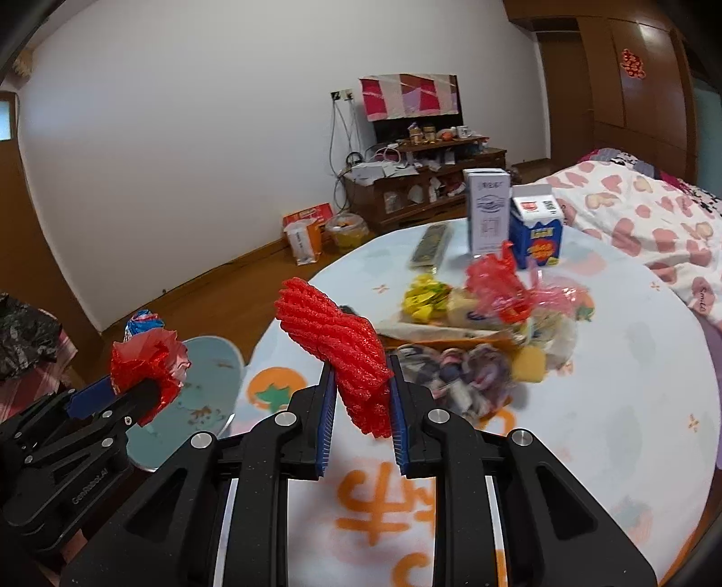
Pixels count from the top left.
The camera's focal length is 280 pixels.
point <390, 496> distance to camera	16.1 cm
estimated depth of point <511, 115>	242.2 cm
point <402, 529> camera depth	13.7 cm
